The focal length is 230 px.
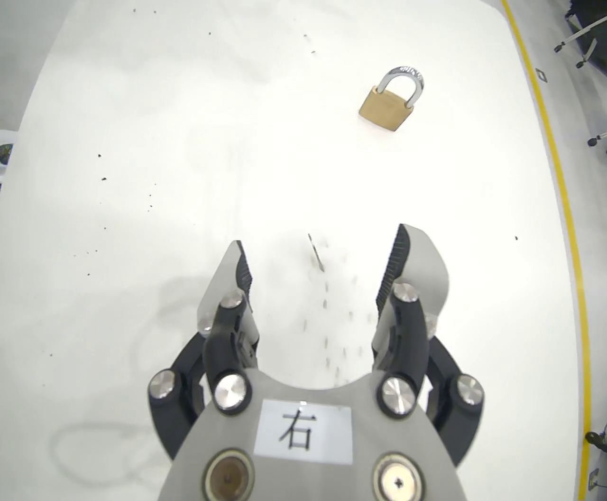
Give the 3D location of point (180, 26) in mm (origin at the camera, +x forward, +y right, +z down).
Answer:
(213, -127, -211)

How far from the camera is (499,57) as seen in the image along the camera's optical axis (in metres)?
0.309

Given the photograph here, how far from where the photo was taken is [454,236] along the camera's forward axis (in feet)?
0.747

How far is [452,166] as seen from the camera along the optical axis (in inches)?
9.68

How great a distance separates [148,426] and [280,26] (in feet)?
1.245

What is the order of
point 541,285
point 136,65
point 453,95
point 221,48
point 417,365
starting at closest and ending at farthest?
point 417,365, point 136,65, point 221,48, point 541,285, point 453,95

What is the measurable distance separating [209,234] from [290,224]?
0.066m

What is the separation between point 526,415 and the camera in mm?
205

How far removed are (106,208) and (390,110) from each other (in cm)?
25.9

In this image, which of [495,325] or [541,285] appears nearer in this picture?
[495,325]

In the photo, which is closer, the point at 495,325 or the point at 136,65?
the point at 136,65

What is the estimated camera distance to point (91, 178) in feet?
0.558

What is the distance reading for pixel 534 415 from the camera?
0.208 m

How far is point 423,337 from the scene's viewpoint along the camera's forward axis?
0.072 m

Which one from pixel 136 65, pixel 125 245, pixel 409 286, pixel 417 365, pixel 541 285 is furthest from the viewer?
pixel 541 285

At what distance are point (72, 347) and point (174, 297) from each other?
0.078 metres

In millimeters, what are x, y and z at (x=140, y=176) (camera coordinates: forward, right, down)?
(178, -134, -48)

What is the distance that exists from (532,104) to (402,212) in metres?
0.304

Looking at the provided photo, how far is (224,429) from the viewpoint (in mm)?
50

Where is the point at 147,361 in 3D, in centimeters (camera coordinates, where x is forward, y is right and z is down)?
(15.2, -11.2, 8.8)

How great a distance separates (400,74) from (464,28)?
0.257 meters

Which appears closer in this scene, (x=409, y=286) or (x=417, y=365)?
(x=417, y=365)

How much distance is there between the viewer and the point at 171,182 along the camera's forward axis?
0.595 feet
